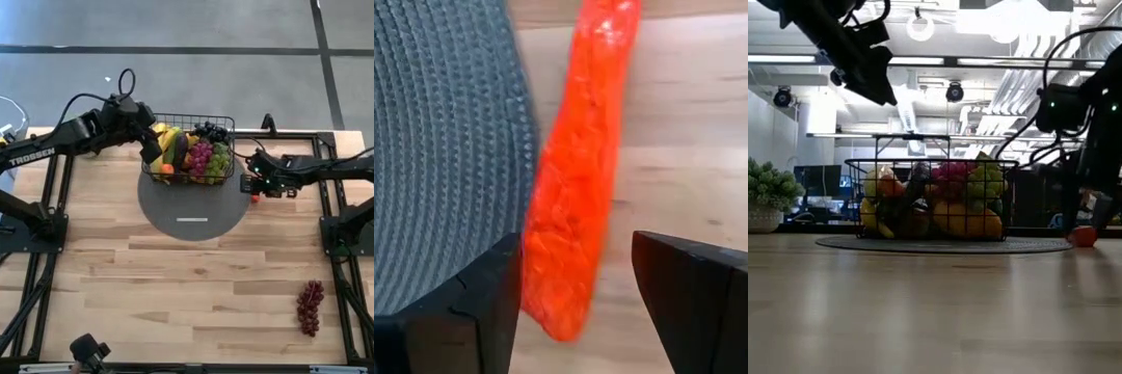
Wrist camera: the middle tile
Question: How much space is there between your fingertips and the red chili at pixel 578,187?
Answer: The fingertips are 0.7 in from the red chili at pixel 578,187.

